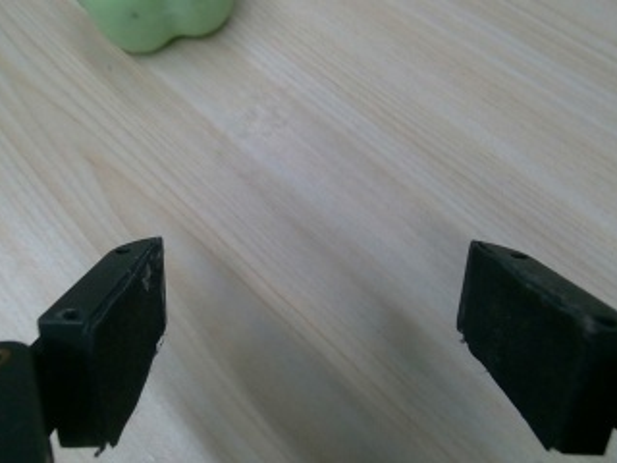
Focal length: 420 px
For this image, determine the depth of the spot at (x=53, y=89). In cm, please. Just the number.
14.8

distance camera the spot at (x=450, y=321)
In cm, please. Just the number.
12.8

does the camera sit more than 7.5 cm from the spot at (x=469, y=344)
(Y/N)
Y

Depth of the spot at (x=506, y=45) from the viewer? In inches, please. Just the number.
6.3

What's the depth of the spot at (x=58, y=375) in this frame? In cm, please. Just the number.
6.1

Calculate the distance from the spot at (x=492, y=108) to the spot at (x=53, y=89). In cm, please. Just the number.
15.9

